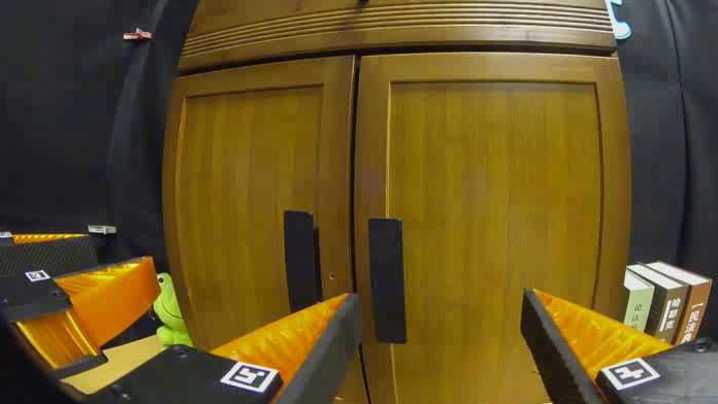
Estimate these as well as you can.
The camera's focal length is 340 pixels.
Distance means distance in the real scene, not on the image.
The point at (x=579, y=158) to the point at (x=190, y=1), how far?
~1.241 m
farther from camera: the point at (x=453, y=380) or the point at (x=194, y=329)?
the point at (x=194, y=329)
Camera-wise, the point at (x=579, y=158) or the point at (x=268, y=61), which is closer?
the point at (x=579, y=158)
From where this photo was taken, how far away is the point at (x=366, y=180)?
~0.325 m
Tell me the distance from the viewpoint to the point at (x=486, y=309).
~0.303 m
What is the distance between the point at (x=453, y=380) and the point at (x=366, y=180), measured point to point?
~0.279 m
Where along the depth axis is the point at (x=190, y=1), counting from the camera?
~0.844 m
